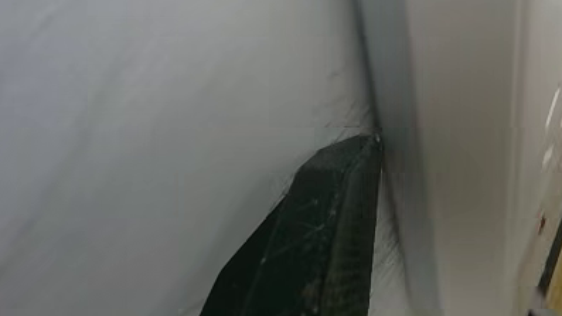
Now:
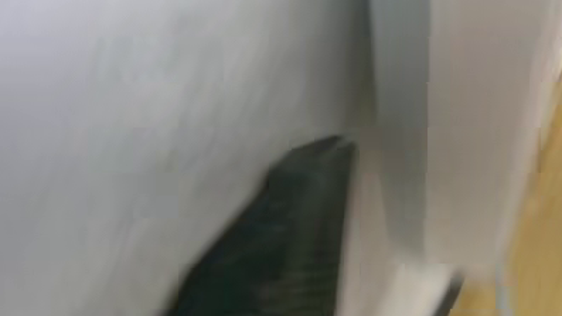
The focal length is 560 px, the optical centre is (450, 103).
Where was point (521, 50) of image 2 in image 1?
moved
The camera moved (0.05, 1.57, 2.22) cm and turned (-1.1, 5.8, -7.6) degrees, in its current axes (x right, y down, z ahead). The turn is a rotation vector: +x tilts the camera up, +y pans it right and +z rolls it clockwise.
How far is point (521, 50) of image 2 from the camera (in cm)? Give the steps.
Same point in image 1: it moved, so can't triangulate
Depth by eye ~ 9.3 cm
